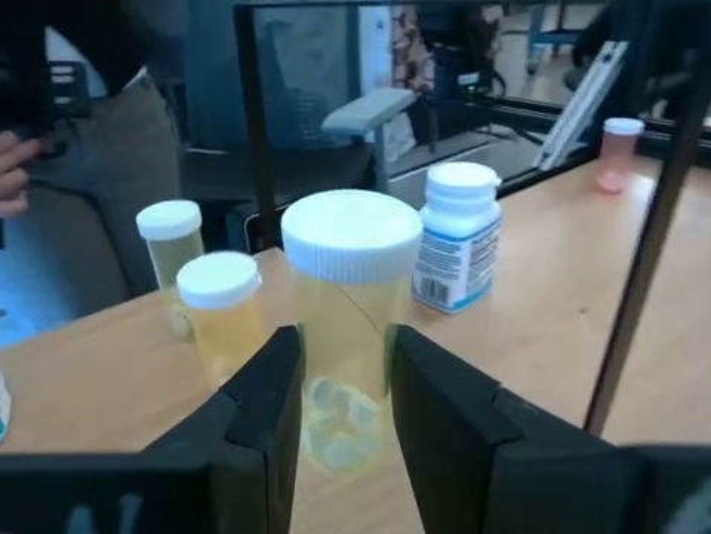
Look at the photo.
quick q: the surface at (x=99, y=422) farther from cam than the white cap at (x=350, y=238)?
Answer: Yep
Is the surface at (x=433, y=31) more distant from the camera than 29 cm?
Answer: Yep
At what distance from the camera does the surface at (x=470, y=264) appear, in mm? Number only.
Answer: 294
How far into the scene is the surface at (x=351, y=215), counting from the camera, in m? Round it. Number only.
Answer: 0.09
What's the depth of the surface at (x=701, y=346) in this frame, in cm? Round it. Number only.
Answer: 28
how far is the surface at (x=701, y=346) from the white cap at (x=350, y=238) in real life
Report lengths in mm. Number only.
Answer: 274
